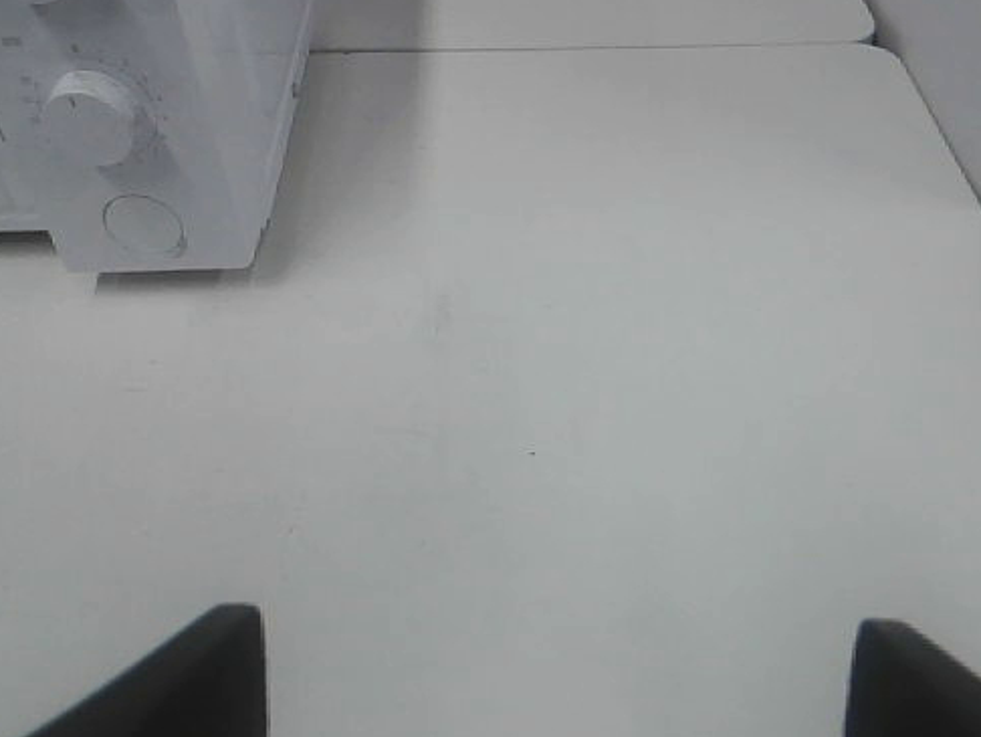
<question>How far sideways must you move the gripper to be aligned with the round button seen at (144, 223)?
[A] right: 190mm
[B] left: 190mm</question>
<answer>[B]</answer>
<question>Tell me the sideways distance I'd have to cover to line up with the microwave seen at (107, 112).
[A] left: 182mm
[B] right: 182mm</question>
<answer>[A]</answer>
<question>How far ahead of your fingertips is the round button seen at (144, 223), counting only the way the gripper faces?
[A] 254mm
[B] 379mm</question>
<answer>[B]</answer>
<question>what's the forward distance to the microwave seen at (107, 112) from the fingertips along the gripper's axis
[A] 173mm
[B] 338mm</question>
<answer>[B]</answer>
